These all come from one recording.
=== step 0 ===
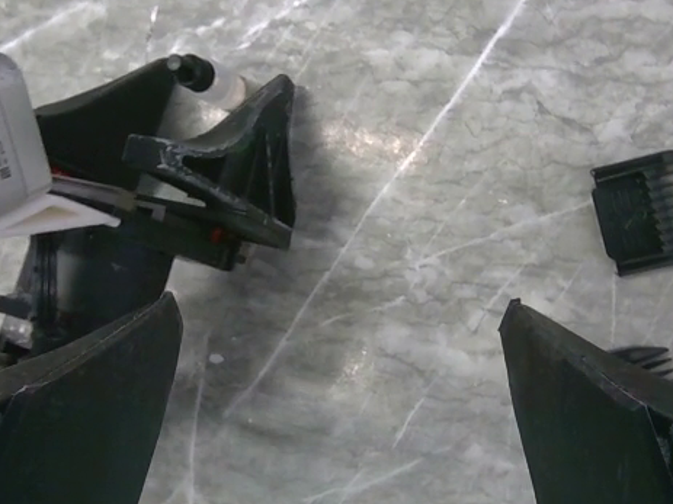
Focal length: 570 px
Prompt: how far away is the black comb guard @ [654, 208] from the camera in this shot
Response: Around 24.0 centimeters.

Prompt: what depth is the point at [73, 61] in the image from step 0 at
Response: Around 34.1 centimeters.

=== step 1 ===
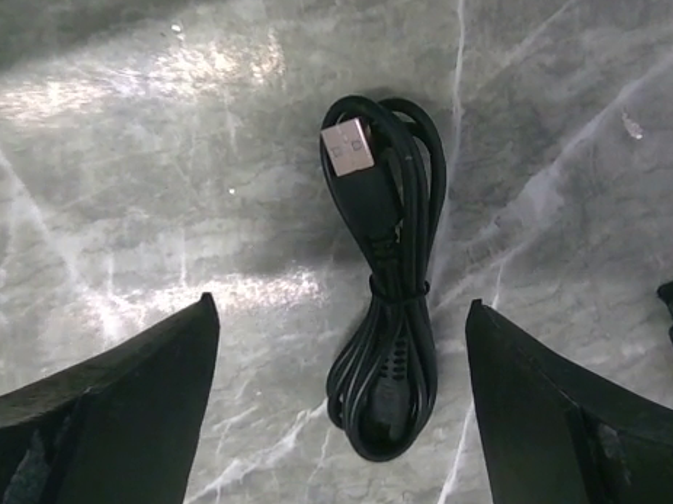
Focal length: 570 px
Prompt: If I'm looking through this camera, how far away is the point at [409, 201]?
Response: Around 14.2 centimeters.

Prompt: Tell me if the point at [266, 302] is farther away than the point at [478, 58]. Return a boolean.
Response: True

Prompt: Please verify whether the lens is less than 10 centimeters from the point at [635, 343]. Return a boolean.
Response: False

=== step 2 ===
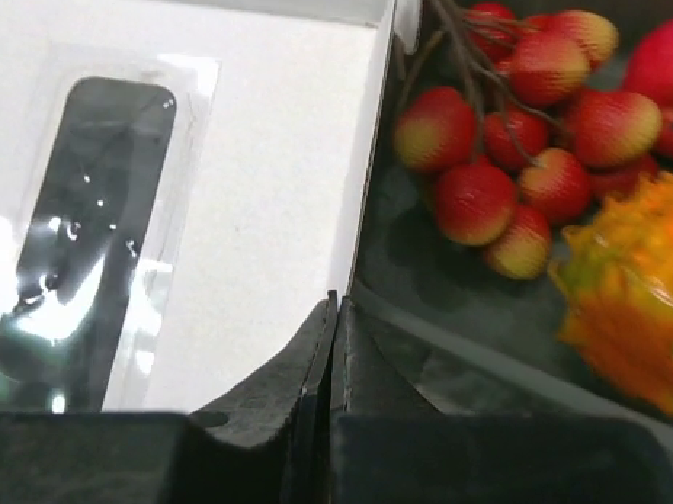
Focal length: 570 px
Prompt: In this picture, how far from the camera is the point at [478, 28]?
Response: Around 31.1 centimeters.

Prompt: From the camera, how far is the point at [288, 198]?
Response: Around 20.7 centimeters.

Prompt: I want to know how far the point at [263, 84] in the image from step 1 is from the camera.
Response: Around 15.9 centimeters.

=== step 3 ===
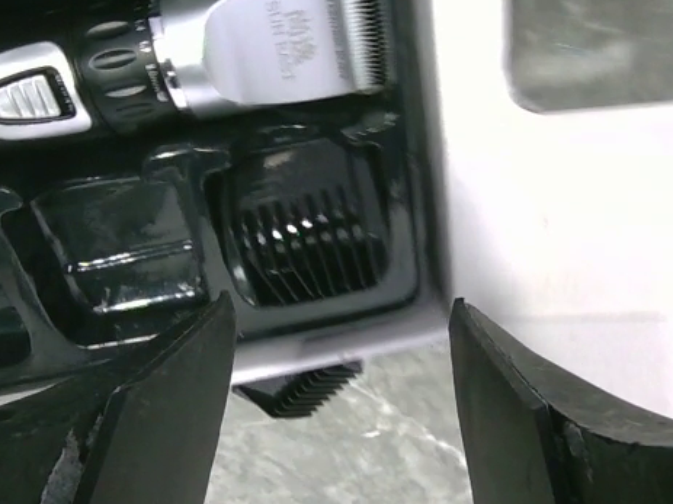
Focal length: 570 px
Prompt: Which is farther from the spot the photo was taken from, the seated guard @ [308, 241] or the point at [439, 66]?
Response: The seated guard @ [308, 241].

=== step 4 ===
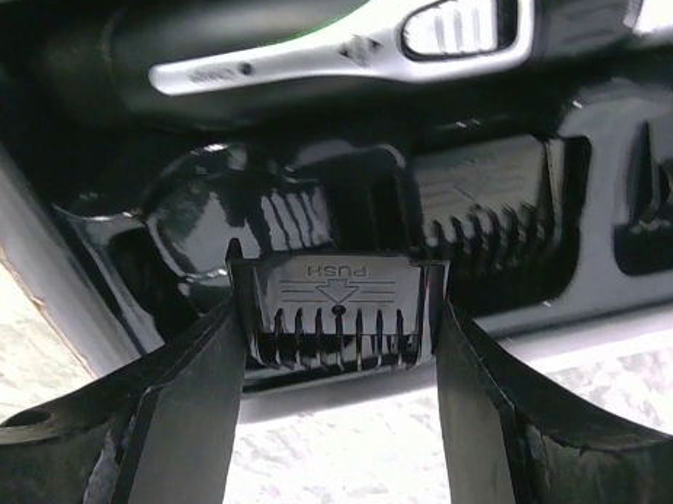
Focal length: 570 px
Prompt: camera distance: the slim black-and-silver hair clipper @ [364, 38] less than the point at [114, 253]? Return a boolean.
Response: True

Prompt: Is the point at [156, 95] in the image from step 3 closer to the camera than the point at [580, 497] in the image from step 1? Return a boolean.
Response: False

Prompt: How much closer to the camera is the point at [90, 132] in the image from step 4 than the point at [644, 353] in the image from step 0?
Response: 12.0 centimeters.

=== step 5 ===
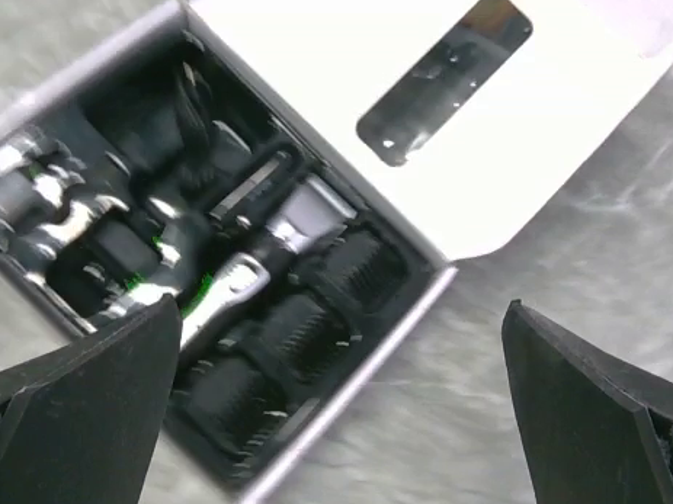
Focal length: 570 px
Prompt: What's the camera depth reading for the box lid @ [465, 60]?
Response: Around 39.9 centimeters.

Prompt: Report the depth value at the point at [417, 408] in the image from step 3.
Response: Around 30.2 centimeters.

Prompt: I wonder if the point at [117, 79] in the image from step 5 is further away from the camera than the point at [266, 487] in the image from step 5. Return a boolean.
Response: True

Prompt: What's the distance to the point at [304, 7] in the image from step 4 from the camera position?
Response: Around 10.4 centimeters.

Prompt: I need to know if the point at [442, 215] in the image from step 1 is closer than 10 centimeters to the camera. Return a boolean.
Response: False

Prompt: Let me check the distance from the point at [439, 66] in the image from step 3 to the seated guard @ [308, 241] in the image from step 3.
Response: Around 6.8 centimeters.

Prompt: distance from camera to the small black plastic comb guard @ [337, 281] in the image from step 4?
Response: Around 13.0 centimeters.

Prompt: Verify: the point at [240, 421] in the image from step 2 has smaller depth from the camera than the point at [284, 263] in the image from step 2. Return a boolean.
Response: True

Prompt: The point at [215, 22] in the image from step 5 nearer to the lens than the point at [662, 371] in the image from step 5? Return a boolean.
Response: True

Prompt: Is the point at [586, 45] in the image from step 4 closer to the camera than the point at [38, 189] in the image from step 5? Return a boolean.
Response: True

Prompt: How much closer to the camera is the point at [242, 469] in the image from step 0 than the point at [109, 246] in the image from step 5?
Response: 5.1 centimeters.

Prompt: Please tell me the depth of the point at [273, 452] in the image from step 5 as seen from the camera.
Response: Around 34.3 centimeters.

